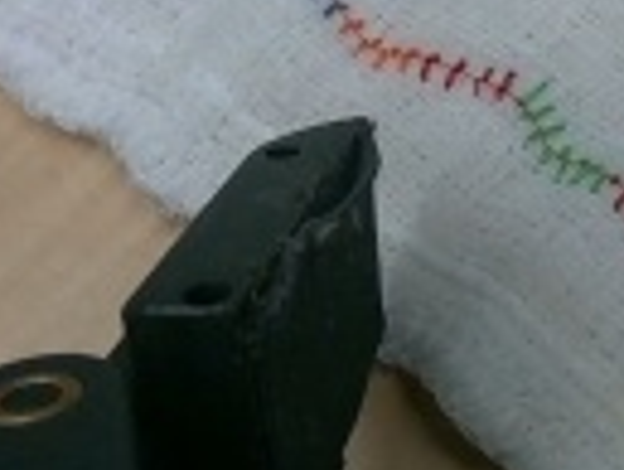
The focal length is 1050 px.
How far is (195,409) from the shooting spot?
0.073m

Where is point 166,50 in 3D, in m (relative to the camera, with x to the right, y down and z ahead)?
(-0.016, -0.021, 0.130)

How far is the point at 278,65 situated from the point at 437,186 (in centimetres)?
2.5

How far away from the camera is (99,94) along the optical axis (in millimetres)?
130

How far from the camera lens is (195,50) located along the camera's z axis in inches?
5.08

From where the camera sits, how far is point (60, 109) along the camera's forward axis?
0.130m

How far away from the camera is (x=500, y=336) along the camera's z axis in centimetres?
10.7

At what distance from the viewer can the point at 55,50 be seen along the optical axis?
0.134 meters

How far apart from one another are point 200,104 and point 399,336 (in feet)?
0.120

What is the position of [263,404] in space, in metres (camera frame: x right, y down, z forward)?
(-0.003, 0.011, 0.072)

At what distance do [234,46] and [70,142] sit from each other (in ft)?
0.069

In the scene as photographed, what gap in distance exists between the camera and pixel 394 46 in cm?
12.3

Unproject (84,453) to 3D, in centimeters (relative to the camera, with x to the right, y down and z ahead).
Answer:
(-1.2, 1.3, 6.6)

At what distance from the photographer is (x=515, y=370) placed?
0.105 meters

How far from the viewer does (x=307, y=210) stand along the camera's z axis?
8.2 centimetres

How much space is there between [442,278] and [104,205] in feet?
0.127

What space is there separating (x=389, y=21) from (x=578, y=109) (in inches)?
0.98
